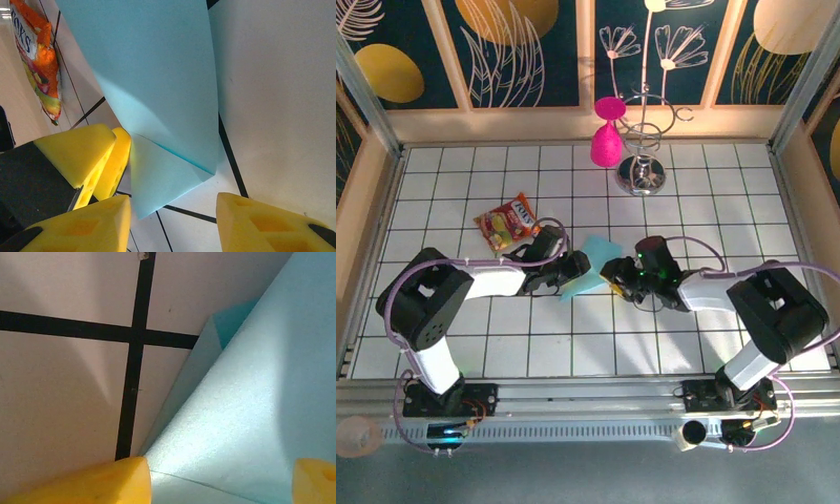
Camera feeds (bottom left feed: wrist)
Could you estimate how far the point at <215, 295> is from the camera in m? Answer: 0.100
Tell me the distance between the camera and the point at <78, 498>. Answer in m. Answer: 0.076
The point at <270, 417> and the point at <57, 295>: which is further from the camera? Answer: point at <270, 417>
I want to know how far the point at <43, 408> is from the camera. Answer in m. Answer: 0.084
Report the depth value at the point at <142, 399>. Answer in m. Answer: 0.096
